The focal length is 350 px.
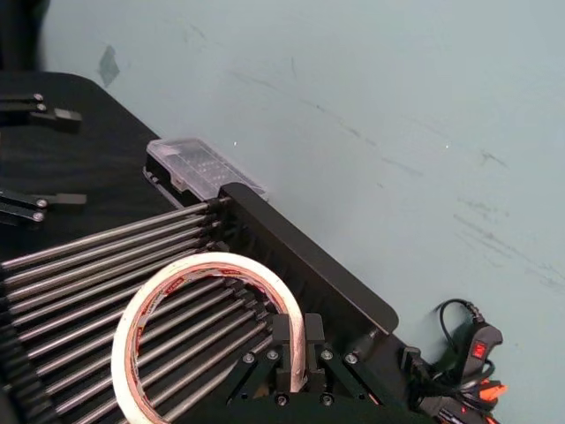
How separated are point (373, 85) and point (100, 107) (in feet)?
1.653

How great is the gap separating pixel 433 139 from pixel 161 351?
0.990ft

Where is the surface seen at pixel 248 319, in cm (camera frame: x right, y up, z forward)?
(-3.6, -9.9, 33.9)

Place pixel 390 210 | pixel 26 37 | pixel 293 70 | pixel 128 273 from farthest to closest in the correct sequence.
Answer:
pixel 26 37 → pixel 293 70 → pixel 390 210 → pixel 128 273

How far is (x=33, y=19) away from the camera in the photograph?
81.2 centimetres

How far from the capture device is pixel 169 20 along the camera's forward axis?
521 mm

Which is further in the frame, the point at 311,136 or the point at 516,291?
the point at 311,136

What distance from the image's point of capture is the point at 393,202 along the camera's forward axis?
361 millimetres

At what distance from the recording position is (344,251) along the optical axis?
417 mm

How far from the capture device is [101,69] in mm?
683

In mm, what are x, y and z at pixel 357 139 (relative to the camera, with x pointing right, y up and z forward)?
(78, 83, 370)

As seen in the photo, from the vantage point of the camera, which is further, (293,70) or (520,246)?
(293,70)

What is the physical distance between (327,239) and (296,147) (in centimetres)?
11.9

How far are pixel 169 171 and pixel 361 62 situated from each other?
0.264 meters

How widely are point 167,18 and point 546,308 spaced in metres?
0.600

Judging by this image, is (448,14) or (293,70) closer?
(448,14)

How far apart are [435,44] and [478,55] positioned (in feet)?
0.122

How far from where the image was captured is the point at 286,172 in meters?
0.444

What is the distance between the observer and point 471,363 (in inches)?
12.18

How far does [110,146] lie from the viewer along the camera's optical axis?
527 mm

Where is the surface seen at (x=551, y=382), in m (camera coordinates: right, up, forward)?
(0.239, -0.149, 0.309)

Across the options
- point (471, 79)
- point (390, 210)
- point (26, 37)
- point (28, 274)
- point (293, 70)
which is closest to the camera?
point (28, 274)

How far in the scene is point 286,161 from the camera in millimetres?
440
